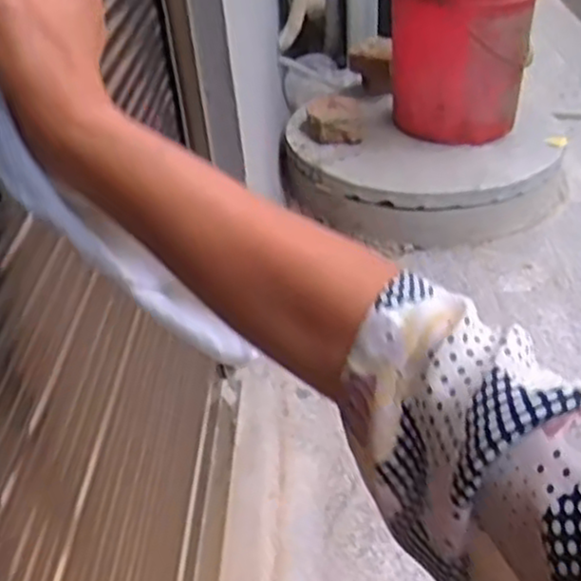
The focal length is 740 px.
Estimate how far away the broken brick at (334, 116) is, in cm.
162.8
